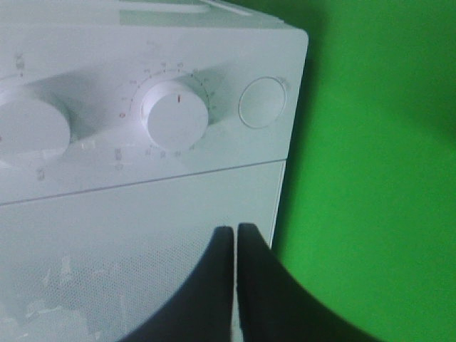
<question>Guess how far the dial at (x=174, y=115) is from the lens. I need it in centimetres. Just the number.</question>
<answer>19.9</answer>
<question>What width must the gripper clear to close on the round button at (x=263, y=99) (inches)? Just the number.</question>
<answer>1.4</answer>
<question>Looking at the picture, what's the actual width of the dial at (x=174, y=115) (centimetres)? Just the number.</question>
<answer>3.9</answer>
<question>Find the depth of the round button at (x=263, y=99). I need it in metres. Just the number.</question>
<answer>0.235</answer>
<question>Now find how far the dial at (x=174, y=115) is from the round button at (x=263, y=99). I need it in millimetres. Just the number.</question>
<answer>66</answer>
